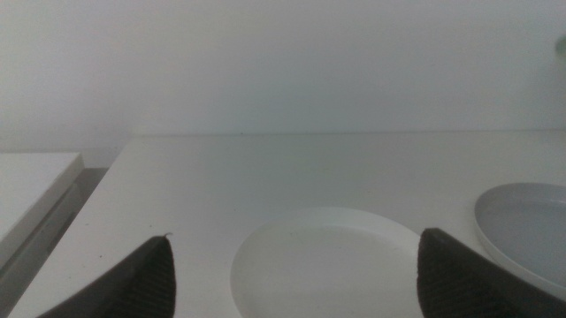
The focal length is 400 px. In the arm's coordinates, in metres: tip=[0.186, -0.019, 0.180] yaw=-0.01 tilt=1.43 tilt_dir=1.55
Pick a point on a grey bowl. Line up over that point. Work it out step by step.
Grey bowl: at (526, 224)
Spot straight below the gripper: below the picture
Error right in the picture ≈ 0.266 m
Error up in the picture ≈ 0.255 m
Picture right, in the arm's axes = (cos(yaw), sin(yaw)) = (cos(-0.01), sin(-0.01)) = (1.000, -0.010)
Picture up, in the arm's axes = (-sin(yaw), cos(yaw)) = (0.010, 1.000)
Move = error right × picture right + error up × picture up = 0.266 × (1.000, -0.010) + 0.255 × (0.010, 1.000) = (0.269, 0.252) m
New position = tip + move = (0.186, -0.019) + (0.269, 0.252) = (0.455, 0.233) m
Distance to move = √(0.269² + 0.252²) = 0.369 m
Lined up before moving (within 0.02 m)? 0.369 ≥ 0.02, so no
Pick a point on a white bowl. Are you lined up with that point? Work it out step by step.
White bowl: at (327, 264)
Spot straight below the gripper: below the picture
Error right in the picture ≈ 0.046 m
Error up in the picture ≈ 0.193 m
Picture right, in the arm's axes = (cos(yaw), sin(yaw)) = (cos(-0.01), sin(-0.01)) = (1.000, -0.010)
Picture up, in the arm's axes = (-sin(yaw), cos(yaw)) = (0.010, 1.000)
Move = error right × picture right + error up × picture up = 0.046 × (1.000, -0.010) + 0.193 × (0.010, 1.000) = (0.048, 0.193) m
New position = tip + move = (0.186, -0.019) + (0.048, 0.193) = (0.234, 0.174) m
Distance to move = √(0.048² + 0.193²) = 0.199 m
Lined up (within 0.02 m)? 0.199 ≥ 0.02, so no
